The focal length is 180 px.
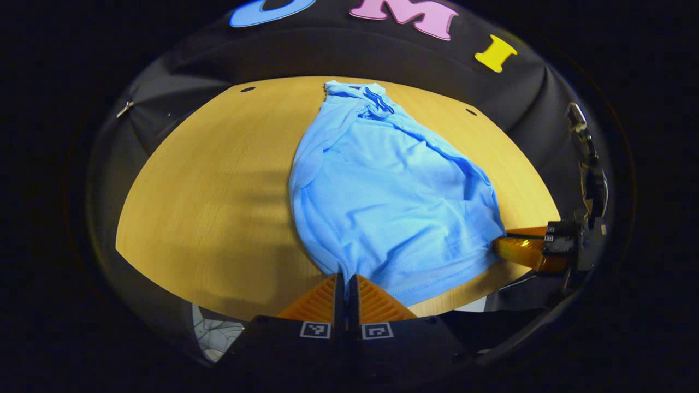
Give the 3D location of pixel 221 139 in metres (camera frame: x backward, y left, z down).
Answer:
(-0.231, 0.223, -0.121)

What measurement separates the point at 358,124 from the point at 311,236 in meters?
0.212

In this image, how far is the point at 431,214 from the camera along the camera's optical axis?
17.3cm

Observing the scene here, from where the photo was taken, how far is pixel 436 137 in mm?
258

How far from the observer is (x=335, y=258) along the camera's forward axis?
0.452 ft

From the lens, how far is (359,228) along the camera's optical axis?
159 millimetres

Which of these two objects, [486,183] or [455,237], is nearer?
[455,237]

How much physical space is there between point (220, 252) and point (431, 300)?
20.8cm

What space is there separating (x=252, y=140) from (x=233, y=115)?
0.522 ft

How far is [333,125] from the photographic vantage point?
0.243 metres

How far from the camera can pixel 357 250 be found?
14.8 cm

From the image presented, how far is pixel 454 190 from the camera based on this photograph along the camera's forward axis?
0.198 metres

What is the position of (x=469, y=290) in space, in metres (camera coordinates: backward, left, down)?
(-0.128, -0.130, 0.110)

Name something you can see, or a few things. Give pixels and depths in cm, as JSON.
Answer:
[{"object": "wooden table", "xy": [218, 207], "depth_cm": 15.7}, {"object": "light blue shirt", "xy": [382, 190], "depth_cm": 18.7}]

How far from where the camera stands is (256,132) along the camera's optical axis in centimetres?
24.4

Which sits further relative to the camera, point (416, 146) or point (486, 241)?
point (416, 146)

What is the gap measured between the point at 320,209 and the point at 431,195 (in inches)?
4.94

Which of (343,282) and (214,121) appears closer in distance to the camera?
(343,282)
